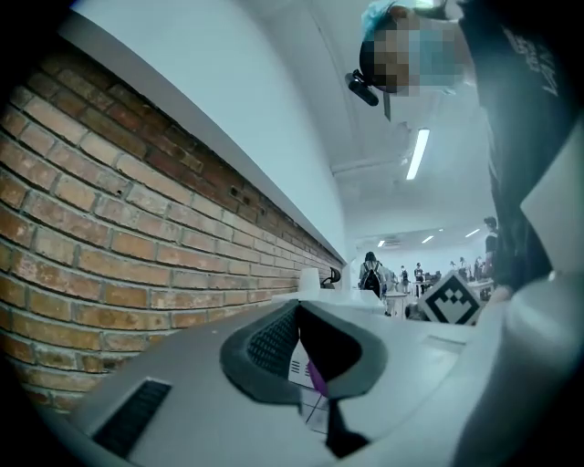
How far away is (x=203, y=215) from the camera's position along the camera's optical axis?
40.7 cm

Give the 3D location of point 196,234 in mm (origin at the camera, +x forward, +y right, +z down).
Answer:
(378, -306, 7)

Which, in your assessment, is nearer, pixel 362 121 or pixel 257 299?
pixel 257 299

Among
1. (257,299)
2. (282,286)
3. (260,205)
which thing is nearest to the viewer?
(257,299)

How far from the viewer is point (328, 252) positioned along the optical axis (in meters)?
2.021

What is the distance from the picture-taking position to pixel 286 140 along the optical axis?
2.289 feet

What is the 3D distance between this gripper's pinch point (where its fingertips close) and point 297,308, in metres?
0.014

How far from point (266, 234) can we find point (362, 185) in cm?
305.5

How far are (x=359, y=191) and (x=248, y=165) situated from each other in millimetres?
3352

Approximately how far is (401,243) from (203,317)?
5.447 meters

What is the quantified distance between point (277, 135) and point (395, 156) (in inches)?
85.01

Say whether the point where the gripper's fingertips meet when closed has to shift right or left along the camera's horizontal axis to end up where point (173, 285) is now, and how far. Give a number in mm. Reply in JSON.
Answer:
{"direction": "left", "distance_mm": 337}

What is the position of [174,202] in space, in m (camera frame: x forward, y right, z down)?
(0.318, -0.344, -0.088)

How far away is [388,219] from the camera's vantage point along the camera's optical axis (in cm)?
310.3

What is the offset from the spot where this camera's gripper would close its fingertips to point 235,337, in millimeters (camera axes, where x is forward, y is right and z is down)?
(-52, -38, 0)

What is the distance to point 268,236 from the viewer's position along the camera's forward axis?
72.4 cm

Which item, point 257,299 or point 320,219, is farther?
point 320,219

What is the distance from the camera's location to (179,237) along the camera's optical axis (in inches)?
12.87

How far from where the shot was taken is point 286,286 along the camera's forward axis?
2.714ft

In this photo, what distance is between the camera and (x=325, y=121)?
1681mm

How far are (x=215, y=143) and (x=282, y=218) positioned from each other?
577 mm

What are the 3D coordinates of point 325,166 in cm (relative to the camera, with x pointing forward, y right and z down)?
(175.5, 42.2, -90.8)

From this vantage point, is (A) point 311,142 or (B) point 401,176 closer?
(A) point 311,142

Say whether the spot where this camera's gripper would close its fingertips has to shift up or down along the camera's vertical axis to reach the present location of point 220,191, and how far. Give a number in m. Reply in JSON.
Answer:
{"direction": "up", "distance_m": 0.210}

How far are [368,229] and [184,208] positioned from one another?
145.04 inches

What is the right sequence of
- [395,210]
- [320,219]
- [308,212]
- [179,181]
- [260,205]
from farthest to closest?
[395,210]
[320,219]
[308,212]
[260,205]
[179,181]

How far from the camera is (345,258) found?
276.5 centimetres
